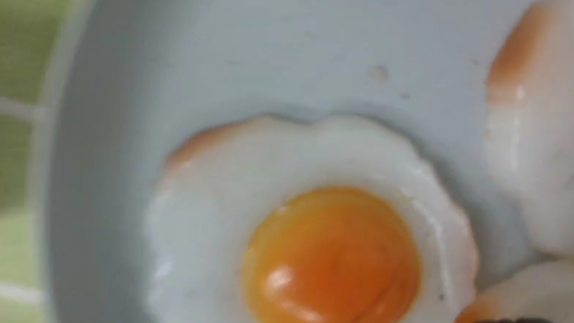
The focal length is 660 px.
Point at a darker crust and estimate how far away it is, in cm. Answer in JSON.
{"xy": [515, 58], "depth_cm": 12.7}
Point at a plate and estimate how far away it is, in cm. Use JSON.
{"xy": [239, 26], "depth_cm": 12.4}
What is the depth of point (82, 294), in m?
0.131
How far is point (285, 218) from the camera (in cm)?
13.1
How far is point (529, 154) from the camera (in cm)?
12.9
